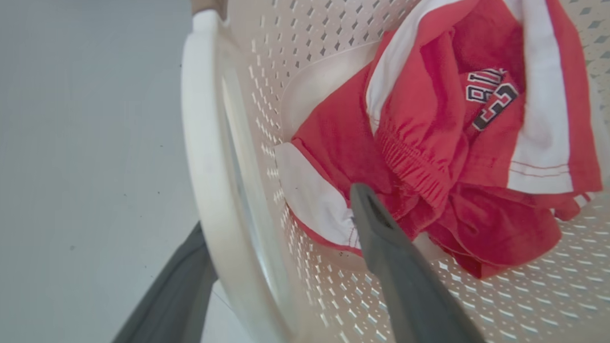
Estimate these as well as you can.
Length of the straight line joining the surface at (52, 231) and the surface at (136, 64), in metres? A rough figure will do. Number only. Answer: 0.18
Find the distance between the surface at (400, 213) and the surface at (499, 277). (in metres) A rough figure will do. Number only. Answer: 0.09
Compare the surface at (400, 213) with the surface at (136, 64): which one is closer to the camera? Answer: surface at (400, 213)
